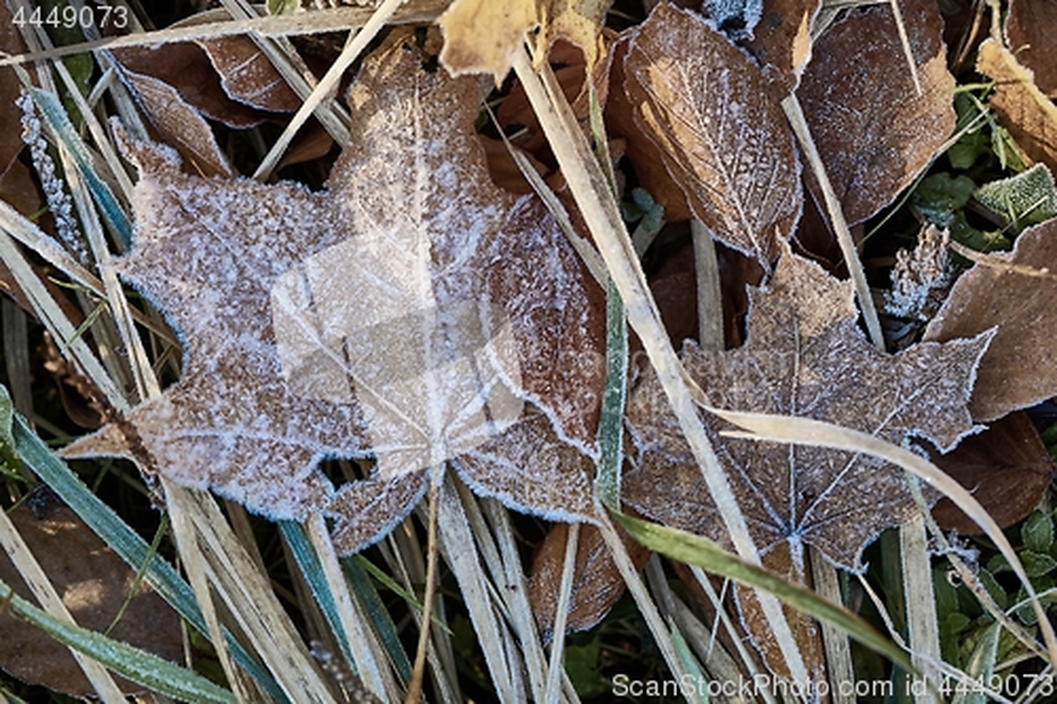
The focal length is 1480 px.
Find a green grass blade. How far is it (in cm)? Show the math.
Pixel: (757, 580)
Endpoints: (614, 514), (914, 671)
Span in pixels = sqrt((914 - 614)^2 + (671 - 514)^2) = 339 px
Actual span ≈ 7.0 cm
Distance = focal length * actual span / span in pixels = 1480 * 7.0 / 339 = 30.6 cm
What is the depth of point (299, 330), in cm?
33.0
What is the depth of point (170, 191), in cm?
32.6
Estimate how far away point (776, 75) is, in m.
0.342
